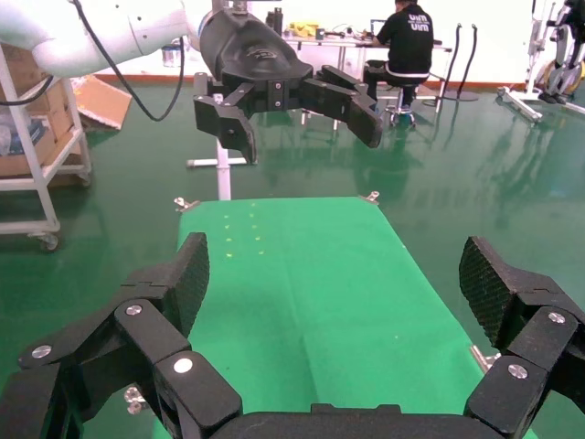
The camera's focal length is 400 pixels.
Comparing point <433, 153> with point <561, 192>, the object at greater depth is point <433, 153>.
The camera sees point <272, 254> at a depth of 1.02m.
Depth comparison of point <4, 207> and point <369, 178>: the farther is point <369, 178>.
